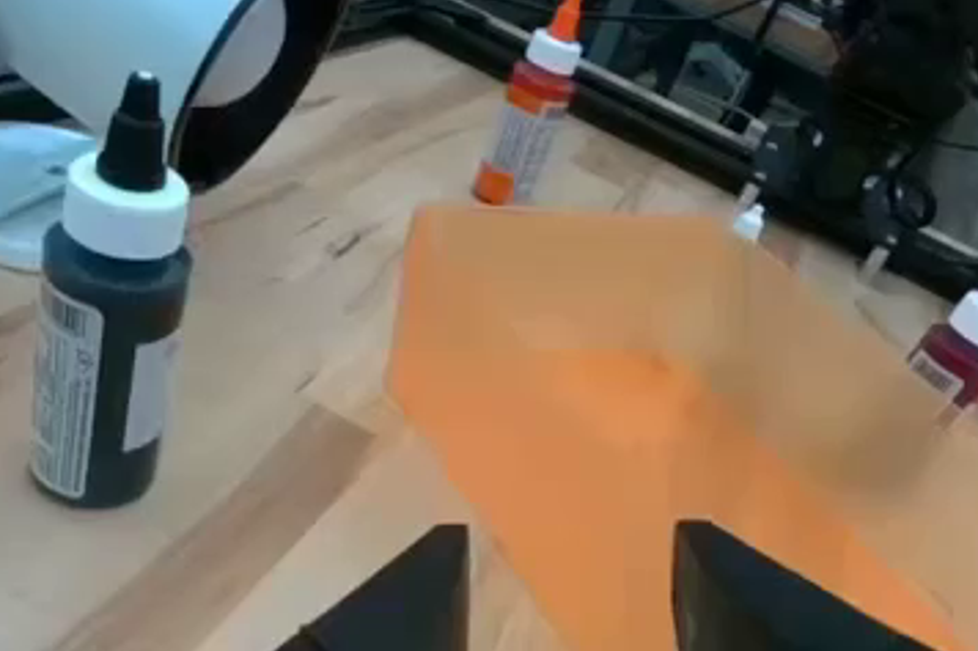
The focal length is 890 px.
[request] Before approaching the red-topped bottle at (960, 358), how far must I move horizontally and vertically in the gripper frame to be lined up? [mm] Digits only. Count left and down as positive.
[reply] [-186, 52]
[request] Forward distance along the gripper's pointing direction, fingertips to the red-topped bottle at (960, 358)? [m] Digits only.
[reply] 0.267
